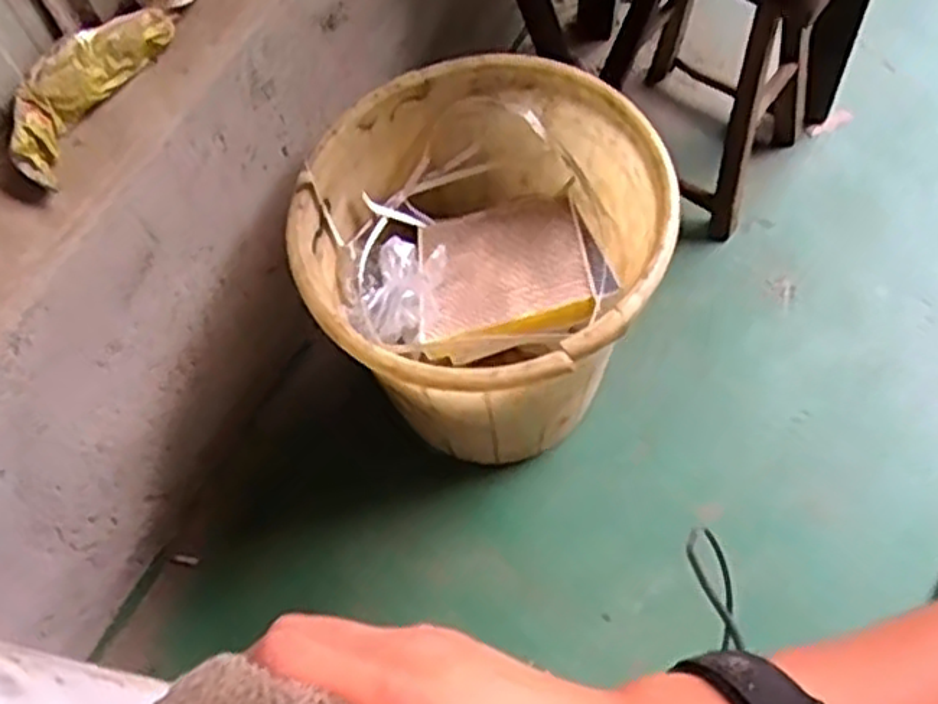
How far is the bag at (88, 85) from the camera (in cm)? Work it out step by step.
Opposite edges: (157, 8), (26, 178)
Real size ~ 22.3 cm
Size in pixels = sqrt((157 - 26)**2 + (178 - 8)**2) = 215 px
Focal length ~ 900 px
Distance = focal length * real size / size in pixels = 900 * 22.3 / 215 = 93.3 cm
